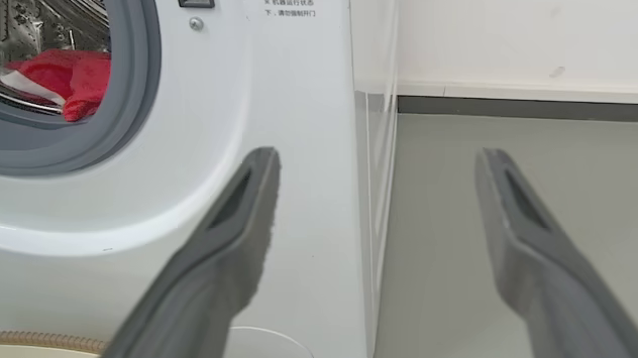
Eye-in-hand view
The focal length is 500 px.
Q: Tell me the distance from the viewpoint to pixel (309,285).
A: Approx. 0.462 meters.
Q: i need the depth for pixel (335,130)
A: Approx. 0.337 meters.
Q: depth of pixel (109,98)
A: Approx. 0.380 meters.
Q: i need the depth for pixel (572,129)
A: Approx. 0.930 meters.
Q: Out of pixel (278,25) and pixel (554,299), which one is the farther away?
A: Pixel (278,25).
Q: How far back from the lens is pixel (604,206)?
A: Approx. 0.778 meters.
Q: Estimate, in the real 3D scene, the distance from pixel (309,285) to pixel (604,206).
A: Approx. 0.573 meters.
Q: Tell me how far it is between pixel (109,98) and pixel (554,299).
A: Approx. 0.369 meters.
